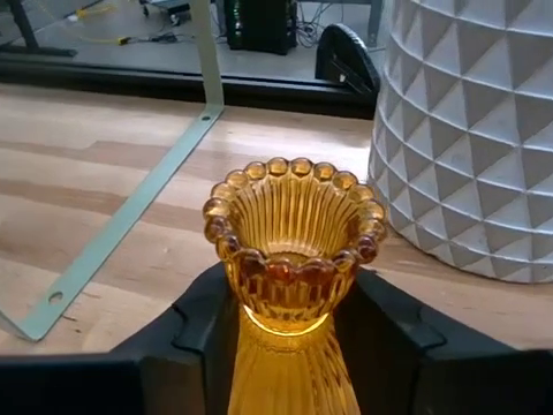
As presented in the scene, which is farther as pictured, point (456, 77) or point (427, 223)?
point (427, 223)

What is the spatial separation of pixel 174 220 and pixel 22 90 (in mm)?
255

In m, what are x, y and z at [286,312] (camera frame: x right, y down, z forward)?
(0.002, 0.022, 0.078)

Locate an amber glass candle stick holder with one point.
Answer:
(292, 248)

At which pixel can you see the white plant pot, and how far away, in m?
[501,127], 0.131 m

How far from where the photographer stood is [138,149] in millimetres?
263

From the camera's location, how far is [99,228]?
0.208 metres

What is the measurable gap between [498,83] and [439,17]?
30mm

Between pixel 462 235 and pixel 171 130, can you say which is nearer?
pixel 462 235

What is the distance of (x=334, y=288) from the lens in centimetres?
7.4

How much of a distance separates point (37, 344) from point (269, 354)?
120 millimetres

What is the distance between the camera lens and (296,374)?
0.325 ft

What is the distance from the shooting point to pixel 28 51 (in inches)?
107.43

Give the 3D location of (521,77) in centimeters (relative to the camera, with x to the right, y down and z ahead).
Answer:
(7.6, -4.0, 12.0)

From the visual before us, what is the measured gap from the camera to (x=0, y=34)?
9.731ft

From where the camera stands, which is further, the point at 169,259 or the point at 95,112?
the point at 95,112

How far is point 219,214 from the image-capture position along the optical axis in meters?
0.078

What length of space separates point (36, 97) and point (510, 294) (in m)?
0.388

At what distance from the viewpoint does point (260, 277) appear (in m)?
0.070
